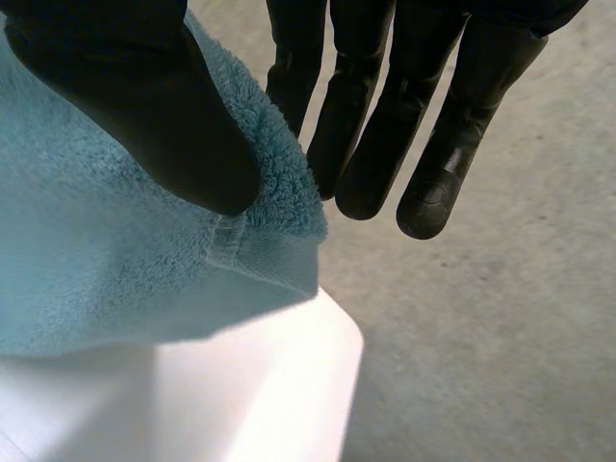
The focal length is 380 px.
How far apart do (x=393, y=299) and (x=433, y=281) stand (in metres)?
0.09

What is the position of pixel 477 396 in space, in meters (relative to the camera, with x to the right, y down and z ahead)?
(0.342, 0.333, 0.743)

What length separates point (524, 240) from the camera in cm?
65.2

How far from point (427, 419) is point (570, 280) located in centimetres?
39.3

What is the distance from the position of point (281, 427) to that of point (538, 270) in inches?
20.18

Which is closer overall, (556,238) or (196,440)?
(196,440)

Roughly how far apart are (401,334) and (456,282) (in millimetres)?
152

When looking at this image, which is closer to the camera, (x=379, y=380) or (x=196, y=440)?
(x=196, y=440)

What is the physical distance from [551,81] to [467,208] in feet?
0.76

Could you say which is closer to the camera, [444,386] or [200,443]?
[200,443]

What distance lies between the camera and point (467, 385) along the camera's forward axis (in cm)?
74.3

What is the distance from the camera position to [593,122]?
58.3 centimetres

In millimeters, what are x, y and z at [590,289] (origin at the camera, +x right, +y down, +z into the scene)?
(489, 105, 642)

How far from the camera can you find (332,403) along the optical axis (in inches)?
20.85

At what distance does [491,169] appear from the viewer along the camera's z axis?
638 mm

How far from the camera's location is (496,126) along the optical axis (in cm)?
61.9

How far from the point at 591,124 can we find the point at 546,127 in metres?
0.06

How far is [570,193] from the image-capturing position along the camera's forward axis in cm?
61.5

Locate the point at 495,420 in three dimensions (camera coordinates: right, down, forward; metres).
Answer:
(0.378, 0.382, 0.746)

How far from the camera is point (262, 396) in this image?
0.45 meters

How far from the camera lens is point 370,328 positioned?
2.523ft
